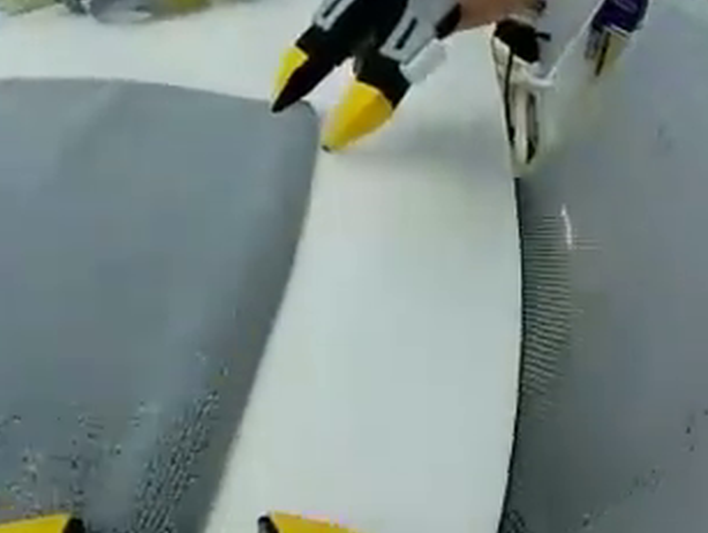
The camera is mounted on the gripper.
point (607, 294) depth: 19.8 centimeters
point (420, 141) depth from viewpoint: 34.5 centimeters
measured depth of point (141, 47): 43.5 centimeters
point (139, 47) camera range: 43.4 centimeters
